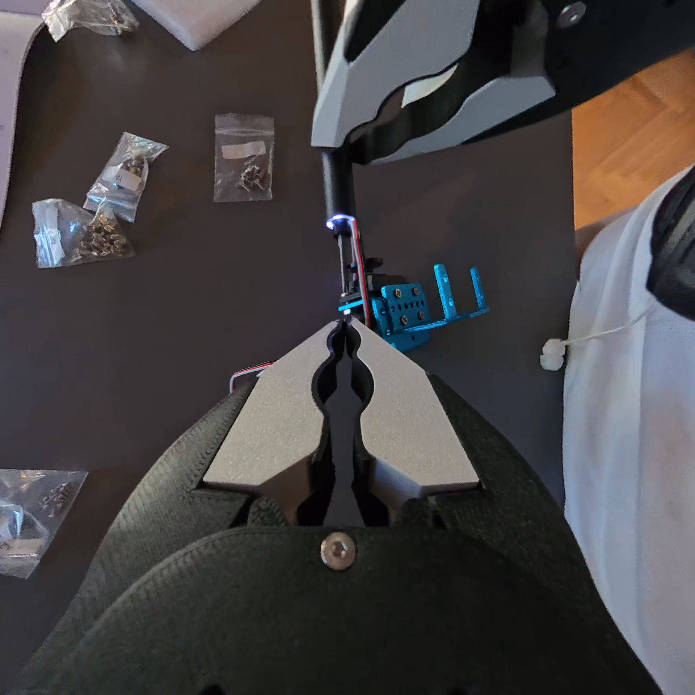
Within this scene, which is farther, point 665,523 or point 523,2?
point 665,523

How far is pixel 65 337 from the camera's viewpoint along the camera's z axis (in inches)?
7.22

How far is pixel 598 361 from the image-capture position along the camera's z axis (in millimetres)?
164

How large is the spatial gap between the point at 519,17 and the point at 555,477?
224 millimetres

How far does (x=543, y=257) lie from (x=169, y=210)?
0.262m

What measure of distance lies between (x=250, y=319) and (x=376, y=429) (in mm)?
140

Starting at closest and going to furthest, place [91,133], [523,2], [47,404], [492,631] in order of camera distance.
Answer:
[492,631] → [523,2] → [47,404] → [91,133]

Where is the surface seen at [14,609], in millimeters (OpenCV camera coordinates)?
(-182, 143, 160)

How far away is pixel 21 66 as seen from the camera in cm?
19.7

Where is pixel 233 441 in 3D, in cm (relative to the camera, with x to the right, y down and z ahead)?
(-2.9, 2.4, 7.4)

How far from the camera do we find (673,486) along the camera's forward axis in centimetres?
12.4

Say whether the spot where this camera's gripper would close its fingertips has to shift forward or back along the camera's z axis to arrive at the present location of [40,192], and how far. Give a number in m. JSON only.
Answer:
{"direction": "forward", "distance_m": 0.043}

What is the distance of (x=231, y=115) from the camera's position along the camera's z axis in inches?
8.11

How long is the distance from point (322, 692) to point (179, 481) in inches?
1.83

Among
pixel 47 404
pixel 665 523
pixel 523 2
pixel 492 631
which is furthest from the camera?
pixel 47 404

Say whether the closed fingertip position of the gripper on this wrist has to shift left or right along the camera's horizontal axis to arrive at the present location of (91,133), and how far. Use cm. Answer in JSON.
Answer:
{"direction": "left", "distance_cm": 17.9}

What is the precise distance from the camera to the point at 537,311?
0.656ft

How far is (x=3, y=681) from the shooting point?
15.4cm

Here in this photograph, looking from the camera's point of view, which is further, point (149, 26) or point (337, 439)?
point (149, 26)

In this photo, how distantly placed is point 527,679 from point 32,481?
0.234 m

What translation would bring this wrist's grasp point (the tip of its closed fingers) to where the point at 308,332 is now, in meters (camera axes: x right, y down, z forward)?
(-0.025, 0.004, 0.039)

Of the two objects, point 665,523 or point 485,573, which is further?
point 665,523

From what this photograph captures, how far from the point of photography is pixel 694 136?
57.48 inches

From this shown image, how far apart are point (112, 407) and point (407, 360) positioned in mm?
185

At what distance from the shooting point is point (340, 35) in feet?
0.334

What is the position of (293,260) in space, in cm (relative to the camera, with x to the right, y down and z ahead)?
(-3.7, -5.9, 19.8)

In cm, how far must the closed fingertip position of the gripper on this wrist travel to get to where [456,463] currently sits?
9.8
